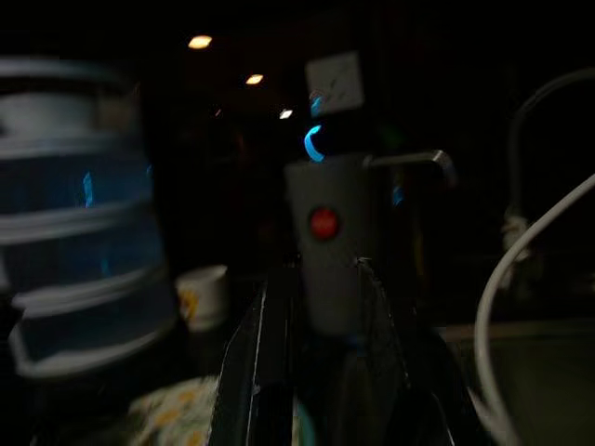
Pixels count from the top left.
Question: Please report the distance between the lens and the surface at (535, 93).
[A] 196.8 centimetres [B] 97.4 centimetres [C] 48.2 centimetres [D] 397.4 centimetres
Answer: [C]

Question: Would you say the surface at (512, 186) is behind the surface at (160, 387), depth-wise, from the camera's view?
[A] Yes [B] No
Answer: [A]

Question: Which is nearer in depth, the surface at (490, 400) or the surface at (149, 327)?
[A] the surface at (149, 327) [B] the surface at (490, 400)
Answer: [B]

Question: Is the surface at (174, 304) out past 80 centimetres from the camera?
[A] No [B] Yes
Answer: [A]

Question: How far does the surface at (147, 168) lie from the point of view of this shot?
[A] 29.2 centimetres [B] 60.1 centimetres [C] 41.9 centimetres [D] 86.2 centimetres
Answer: [B]

